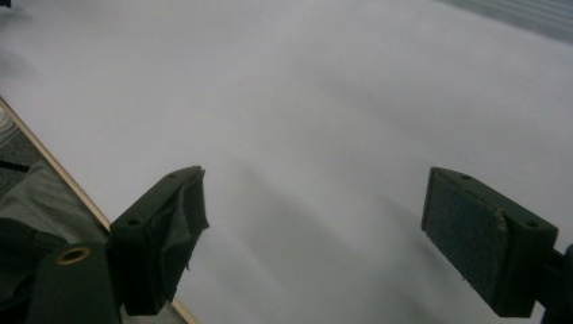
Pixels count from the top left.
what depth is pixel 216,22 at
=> Roughly 0.176 meters
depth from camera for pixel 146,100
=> Roughly 0.155 meters
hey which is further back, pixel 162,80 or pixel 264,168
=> Pixel 162,80
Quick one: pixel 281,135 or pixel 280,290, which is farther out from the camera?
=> Pixel 281,135
